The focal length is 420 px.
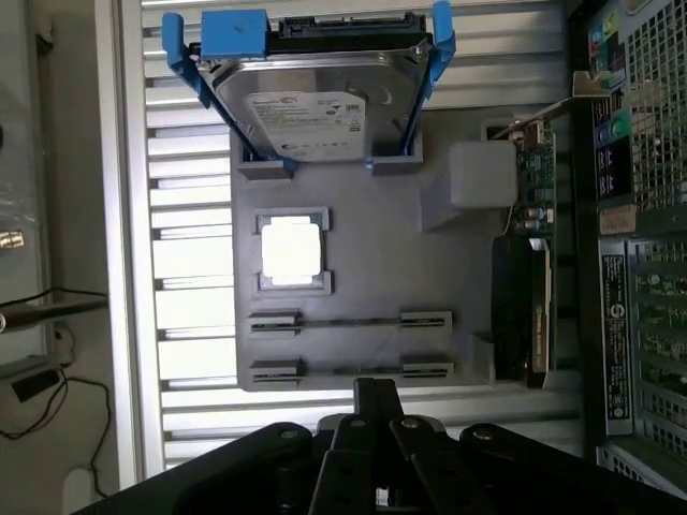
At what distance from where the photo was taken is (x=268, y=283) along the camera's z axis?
1.023ft

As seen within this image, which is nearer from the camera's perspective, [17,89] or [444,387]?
[444,387]

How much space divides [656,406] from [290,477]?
293mm

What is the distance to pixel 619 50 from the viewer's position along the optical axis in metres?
0.271

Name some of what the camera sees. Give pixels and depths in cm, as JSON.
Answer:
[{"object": "upright card", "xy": [524, 311], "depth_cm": 25.2}, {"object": "hard drive", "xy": [318, 106], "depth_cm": 21.6}, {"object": "matte grey plastic tray", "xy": [429, 268], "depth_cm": 31.7}, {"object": "square silver chip", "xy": [293, 252], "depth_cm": 30.8}, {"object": "ram", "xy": [348, 370], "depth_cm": 31.9}]

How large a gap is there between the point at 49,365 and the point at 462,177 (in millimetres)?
1236

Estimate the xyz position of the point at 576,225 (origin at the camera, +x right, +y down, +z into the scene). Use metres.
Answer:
(0.171, -0.027, 0.307)

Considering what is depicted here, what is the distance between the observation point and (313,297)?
1.050ft

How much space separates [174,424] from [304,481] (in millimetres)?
276

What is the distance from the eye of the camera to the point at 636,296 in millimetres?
294

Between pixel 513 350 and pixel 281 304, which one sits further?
pixel 281 304

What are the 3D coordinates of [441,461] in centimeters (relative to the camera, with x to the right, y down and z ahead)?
(2.0, 4.1, 8.6)

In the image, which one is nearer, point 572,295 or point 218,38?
point 218,38

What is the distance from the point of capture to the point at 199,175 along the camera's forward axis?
0.333 m

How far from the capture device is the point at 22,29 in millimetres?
1099

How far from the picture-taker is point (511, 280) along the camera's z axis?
0.869 feet

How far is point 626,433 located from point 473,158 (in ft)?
0.839

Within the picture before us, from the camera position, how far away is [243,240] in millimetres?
323
